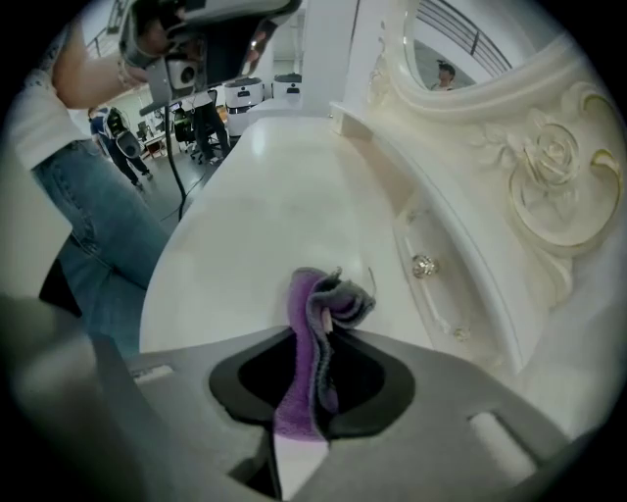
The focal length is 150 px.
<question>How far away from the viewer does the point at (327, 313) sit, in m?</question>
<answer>0.096</answer>
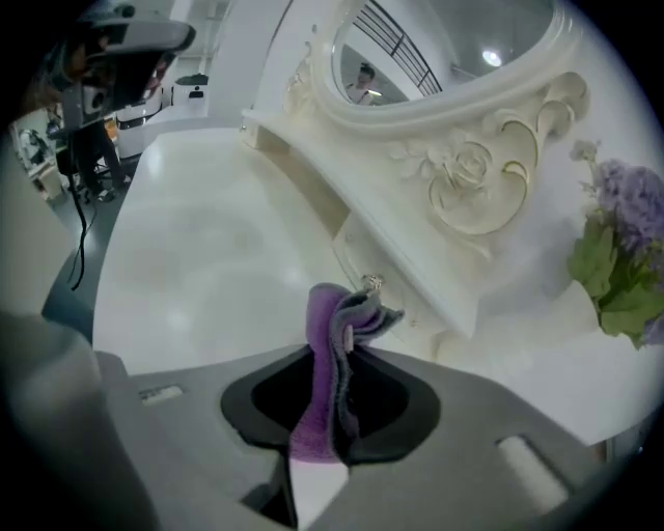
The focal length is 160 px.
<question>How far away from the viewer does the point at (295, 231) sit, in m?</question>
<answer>0.229</answer>
